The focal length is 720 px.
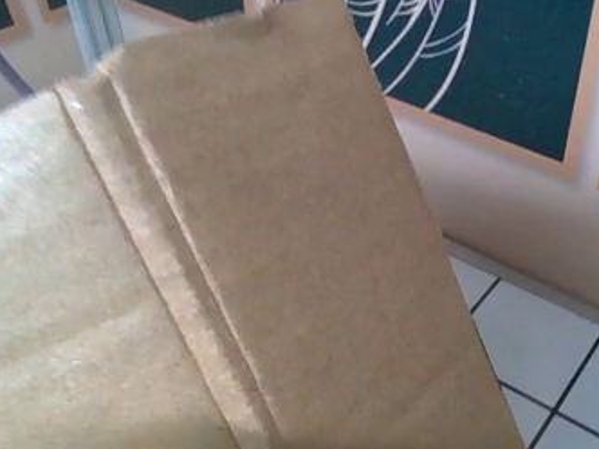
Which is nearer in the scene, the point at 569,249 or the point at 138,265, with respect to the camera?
the point at 138,265

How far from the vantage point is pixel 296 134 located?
0.390 ft

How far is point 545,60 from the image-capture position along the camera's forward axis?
0.512 m

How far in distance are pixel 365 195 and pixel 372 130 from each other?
1.2 centimetres

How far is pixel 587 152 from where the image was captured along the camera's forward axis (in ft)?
1.734

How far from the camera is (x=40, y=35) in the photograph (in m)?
0.847

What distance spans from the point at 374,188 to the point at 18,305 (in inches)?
2.37

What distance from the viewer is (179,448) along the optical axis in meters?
0.108

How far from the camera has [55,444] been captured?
0.349 feet

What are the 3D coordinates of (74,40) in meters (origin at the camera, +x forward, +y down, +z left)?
(0.879, -0.218, 0.264)

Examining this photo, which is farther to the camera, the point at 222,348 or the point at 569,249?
the point at 569,249

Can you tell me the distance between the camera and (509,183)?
1.958 feet

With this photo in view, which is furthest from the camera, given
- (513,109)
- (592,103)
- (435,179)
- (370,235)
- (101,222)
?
(435,179)

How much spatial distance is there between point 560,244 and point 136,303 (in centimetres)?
54.6

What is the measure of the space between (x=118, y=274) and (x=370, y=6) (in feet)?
1.767

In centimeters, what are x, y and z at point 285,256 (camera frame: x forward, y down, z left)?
(11.5, 0.5, 0.2)

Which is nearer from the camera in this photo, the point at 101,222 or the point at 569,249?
the point at 101,222

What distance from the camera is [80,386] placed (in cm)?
10.6

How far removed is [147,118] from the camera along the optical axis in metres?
0.105

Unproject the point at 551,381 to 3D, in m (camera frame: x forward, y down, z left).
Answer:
(0.528, 0.120, -0.193)

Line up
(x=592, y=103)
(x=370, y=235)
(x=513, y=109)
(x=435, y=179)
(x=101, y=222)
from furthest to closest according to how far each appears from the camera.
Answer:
(x=435, y=179), (x=513, y=109), (x=592, y=103), (x=370, y=235), (x=101, y=222)

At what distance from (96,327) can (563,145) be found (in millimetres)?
500

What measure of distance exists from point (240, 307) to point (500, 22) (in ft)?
1.550
